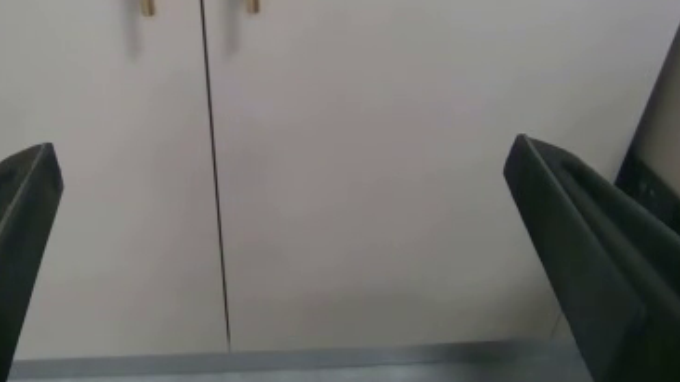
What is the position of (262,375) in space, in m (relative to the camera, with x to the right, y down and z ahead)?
(-0.107, 0.255, 0.840)

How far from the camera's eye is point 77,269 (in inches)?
24.42

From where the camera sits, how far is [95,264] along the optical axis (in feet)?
2.029

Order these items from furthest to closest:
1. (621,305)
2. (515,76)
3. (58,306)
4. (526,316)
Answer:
1. (526,316)
2. (58,306)
3. (515,76)
4. (621,305)

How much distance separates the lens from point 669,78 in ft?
1.946

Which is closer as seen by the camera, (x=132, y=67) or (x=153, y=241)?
(x=132, y=67)

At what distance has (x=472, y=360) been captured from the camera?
2.926 ft

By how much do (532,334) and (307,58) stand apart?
47.3cm

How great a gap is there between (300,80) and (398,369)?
502mm

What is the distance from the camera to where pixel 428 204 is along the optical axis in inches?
24.96

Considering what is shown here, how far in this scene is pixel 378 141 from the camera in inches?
22.60

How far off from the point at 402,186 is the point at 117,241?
29.1 centimetres

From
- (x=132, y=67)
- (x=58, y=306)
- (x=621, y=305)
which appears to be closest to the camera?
(x=621, y=305)

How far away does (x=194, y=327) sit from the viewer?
0.705 metres

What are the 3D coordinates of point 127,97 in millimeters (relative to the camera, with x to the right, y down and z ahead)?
(-181, -80, 503)

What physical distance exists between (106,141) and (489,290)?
45.2 cm

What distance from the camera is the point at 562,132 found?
0.601 m

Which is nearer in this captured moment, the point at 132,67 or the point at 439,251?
the point at 132,67

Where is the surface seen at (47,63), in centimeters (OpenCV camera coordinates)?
(-23.8, -10.4, 47.0)

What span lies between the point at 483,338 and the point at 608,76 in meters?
0.352

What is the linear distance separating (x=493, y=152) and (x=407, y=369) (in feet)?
1.291

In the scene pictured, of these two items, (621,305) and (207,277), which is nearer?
(621,305)

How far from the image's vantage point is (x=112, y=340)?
699mm
